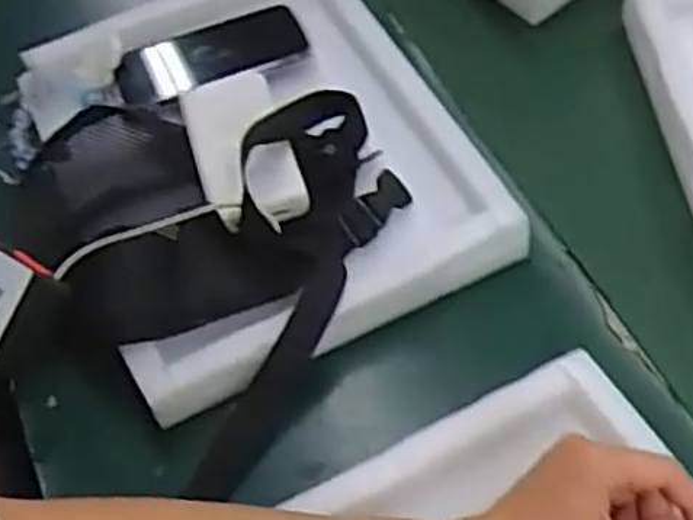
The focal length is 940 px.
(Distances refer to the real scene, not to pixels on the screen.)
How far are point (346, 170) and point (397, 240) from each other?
0.226 ft

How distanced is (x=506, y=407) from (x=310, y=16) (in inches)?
15.03

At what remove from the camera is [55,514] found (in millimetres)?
491

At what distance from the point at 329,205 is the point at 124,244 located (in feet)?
0.492

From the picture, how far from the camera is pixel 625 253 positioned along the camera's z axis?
0.960m

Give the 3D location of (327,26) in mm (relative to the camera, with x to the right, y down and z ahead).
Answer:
(-16, -193, 780)

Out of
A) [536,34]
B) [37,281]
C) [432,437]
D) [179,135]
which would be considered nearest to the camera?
[432,437]

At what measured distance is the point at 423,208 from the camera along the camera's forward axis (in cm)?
68.3

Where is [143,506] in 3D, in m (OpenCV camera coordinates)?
(-0.111, 0.134, 0.515)

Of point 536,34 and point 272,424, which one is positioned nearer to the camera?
point 272,424

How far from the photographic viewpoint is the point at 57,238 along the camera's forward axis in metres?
0.708

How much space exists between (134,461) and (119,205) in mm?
190

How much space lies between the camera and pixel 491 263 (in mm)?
674

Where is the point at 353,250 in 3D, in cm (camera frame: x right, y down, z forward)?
(0.5, -0.7, 66.2)

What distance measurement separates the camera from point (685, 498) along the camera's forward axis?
51.2cm

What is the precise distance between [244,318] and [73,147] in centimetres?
22.3

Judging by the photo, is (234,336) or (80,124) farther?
(80,124)

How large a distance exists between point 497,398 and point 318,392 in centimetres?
13.8

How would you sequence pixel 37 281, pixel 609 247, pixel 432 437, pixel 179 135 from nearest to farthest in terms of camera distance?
pixel 432 437
pixel 37 281
pixel 179 135
pixel 609 247

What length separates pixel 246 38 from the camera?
0.822 meters

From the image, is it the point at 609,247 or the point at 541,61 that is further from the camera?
the point at 609,247

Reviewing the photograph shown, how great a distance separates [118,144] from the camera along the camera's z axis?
0.751m

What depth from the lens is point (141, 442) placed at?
64.7 centimetres
